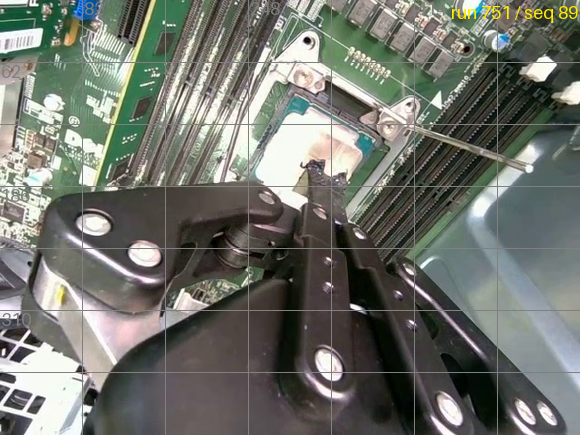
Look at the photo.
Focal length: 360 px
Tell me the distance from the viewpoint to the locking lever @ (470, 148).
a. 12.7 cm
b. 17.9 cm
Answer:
a. 12.7 cm
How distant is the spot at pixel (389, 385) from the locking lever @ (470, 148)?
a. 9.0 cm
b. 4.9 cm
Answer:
a. 9.0 cm
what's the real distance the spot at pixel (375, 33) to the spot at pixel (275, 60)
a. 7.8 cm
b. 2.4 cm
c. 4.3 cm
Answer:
c. 4.3 cm
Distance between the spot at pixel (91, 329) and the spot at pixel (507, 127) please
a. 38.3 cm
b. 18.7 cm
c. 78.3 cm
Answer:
b. 18.7 cm
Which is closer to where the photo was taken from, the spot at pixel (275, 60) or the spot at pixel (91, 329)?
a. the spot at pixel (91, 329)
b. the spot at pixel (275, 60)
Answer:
a. the spot at pixel (91, 329)
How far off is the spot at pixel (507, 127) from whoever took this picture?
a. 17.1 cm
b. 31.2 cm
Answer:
a. 17.1 cm
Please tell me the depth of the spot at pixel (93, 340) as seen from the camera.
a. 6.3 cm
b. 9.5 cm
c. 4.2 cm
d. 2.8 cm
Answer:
a. 6.3 cm
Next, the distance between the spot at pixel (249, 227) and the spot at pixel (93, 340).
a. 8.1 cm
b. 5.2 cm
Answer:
b. 5.2 cm
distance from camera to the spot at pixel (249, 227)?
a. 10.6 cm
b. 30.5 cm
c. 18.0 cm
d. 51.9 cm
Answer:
a. 10.6 cm
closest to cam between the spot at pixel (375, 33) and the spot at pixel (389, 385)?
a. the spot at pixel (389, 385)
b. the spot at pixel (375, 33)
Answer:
a. the spot at pixel (389, 385)
